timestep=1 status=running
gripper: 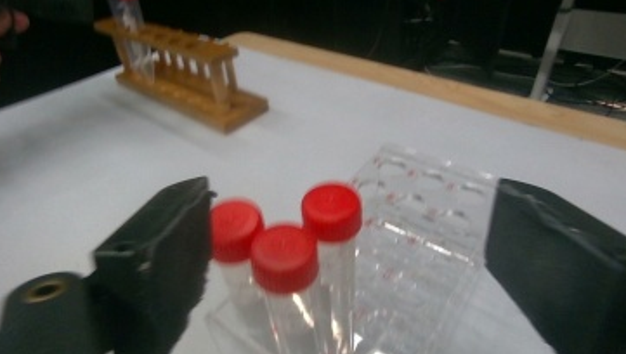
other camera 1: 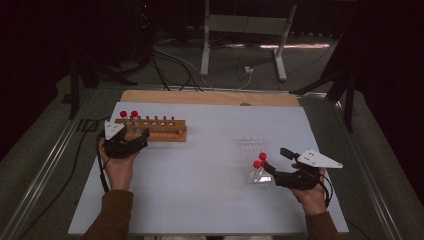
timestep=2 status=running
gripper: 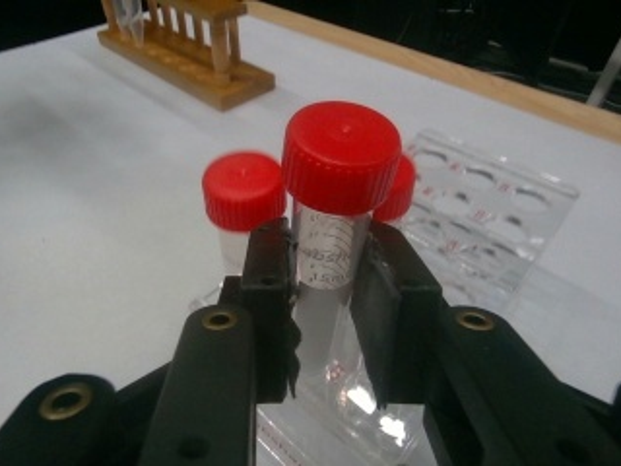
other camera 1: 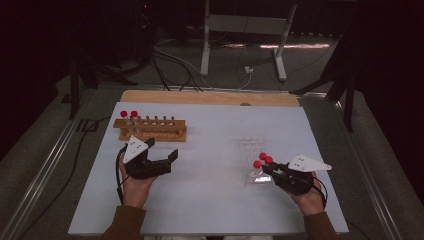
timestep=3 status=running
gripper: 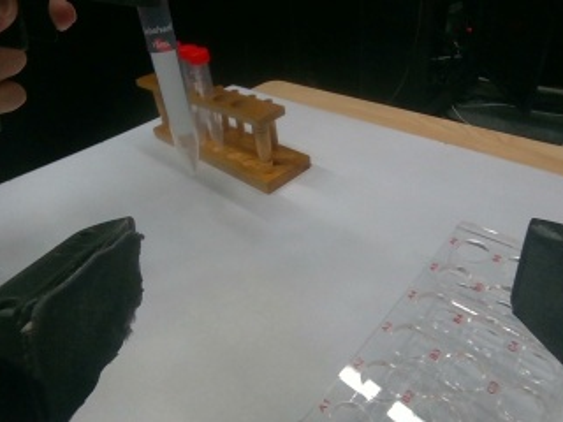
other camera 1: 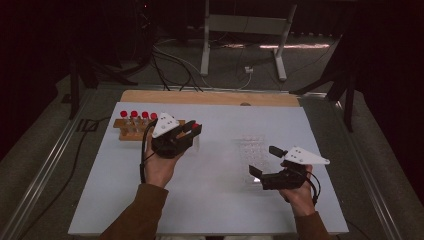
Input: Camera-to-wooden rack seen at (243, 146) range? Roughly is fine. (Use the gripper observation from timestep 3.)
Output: 0.46 m
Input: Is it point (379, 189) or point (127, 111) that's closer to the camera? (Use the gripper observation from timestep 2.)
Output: point (379, 189)
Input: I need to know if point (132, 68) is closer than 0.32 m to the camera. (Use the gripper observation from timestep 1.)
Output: no
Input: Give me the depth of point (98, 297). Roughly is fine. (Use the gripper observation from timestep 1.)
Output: 0.06 m
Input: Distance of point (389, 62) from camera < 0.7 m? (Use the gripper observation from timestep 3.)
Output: no
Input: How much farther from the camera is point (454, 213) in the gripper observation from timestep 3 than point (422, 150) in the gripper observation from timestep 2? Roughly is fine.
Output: 0.12 m
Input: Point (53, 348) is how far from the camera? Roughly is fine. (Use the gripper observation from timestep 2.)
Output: 0.20 m
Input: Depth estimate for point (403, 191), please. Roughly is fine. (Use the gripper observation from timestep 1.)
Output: 0.21 m
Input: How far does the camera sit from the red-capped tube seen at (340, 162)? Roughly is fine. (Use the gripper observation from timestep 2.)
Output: 0.06 m
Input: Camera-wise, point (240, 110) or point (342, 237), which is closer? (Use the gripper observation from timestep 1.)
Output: point (342, 237)
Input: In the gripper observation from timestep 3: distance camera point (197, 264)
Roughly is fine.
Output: 0.33 m
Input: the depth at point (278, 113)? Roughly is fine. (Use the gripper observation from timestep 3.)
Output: 0.36 m
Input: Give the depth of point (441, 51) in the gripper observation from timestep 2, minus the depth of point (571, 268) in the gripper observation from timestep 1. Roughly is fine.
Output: 1.67 m
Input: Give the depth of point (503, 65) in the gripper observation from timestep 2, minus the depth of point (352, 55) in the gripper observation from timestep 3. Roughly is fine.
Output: 0.39 m
